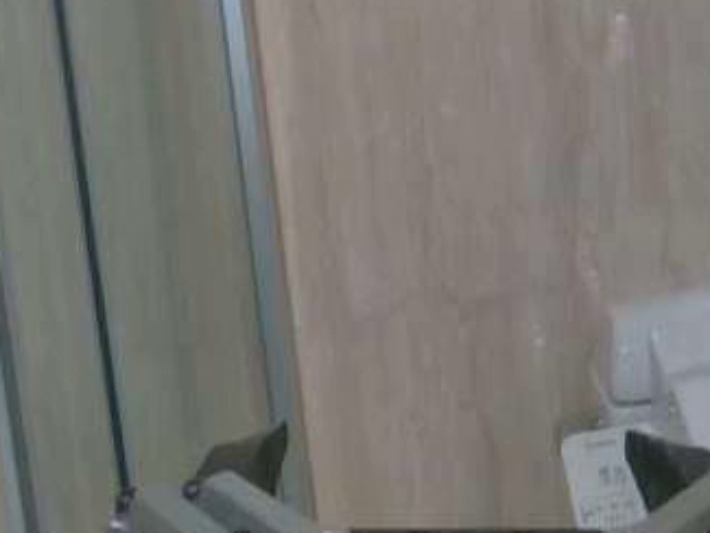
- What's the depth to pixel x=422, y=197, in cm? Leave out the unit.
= 90.3
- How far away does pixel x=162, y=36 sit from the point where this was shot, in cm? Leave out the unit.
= 81.4
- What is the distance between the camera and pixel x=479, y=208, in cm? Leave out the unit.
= 89.1
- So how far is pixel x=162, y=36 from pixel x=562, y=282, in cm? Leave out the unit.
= 52.8
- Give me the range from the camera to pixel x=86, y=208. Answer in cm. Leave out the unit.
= 54.0
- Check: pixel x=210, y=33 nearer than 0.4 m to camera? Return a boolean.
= false
